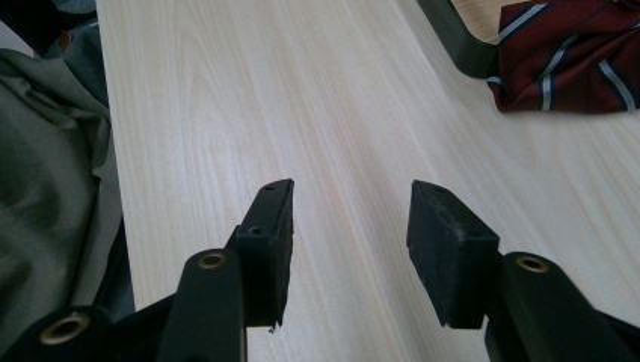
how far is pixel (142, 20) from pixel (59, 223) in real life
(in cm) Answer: about 17.8 cm
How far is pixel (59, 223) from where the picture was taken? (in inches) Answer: about 10.4 in
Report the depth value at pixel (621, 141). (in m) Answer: about 0.174 m
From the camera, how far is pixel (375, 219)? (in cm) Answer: about 18.3 cm
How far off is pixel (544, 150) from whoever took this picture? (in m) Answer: about 0.179 m
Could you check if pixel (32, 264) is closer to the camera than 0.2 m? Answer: no
